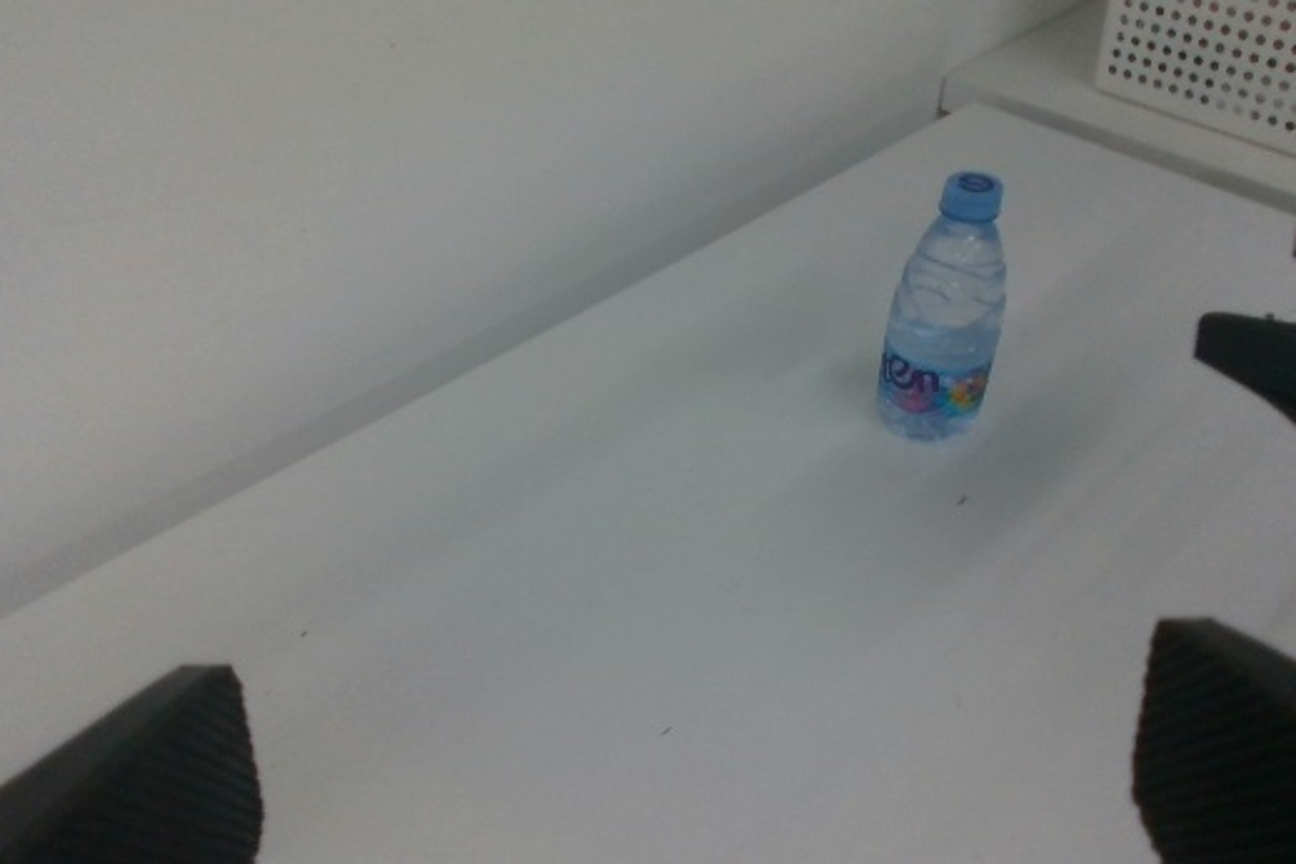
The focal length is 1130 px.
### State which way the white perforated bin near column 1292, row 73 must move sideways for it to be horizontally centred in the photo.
Left

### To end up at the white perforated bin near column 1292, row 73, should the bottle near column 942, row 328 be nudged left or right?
Right

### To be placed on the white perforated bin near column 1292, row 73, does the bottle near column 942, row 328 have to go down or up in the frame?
Up

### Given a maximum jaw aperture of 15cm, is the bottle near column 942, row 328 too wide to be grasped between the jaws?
No

